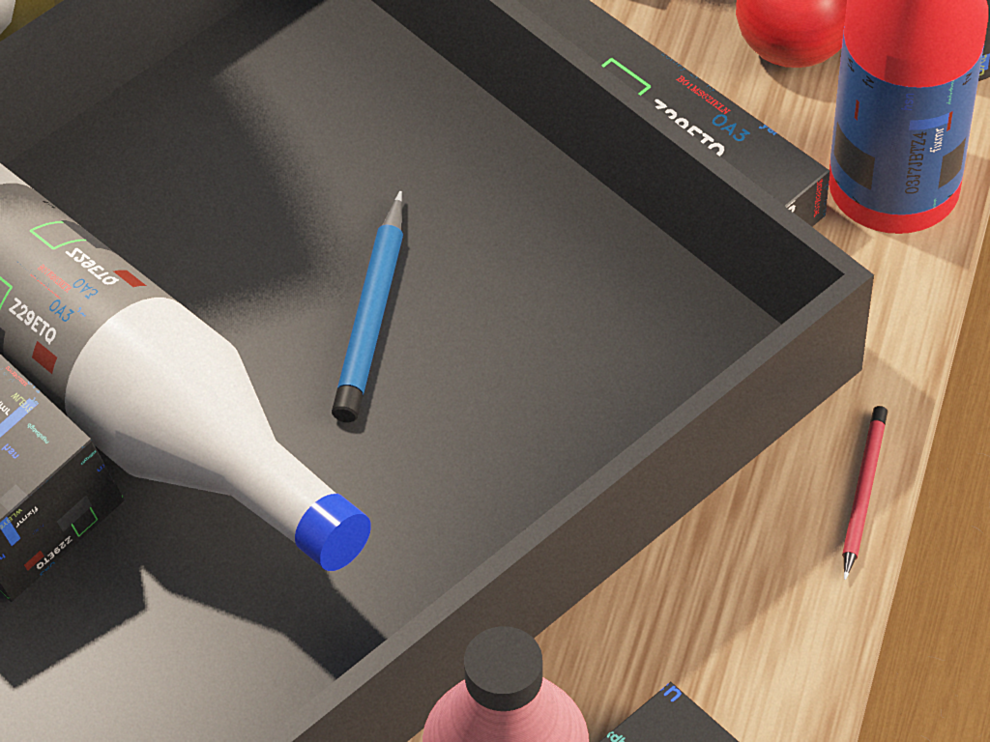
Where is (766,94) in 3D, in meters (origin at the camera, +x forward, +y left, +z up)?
(1.661, -0.140, 0.143)

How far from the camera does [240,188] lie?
1.625 metres

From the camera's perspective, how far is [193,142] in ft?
5.393

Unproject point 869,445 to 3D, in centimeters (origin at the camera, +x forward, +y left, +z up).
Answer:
(152.0, -17.7, -3.5)

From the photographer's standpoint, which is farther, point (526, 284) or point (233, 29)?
point (233, 29)

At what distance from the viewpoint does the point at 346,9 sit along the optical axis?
1697 mm

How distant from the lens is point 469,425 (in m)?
1.535

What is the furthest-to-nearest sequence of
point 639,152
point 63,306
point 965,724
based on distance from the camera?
point 965,724, point 639,152, point 63,306

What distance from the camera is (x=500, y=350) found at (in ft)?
5.124

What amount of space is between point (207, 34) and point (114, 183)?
110 millimetres

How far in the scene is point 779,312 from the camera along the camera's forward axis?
1.563m

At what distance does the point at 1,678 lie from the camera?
145.5 cm

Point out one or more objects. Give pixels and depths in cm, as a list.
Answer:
- bottle (150, 378): 144.2 cm

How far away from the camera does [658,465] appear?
57.08 inches

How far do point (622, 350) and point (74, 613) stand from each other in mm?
295

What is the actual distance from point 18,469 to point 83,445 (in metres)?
0.031

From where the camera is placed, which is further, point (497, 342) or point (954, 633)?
point (954, 633)

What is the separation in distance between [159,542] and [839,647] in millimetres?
319
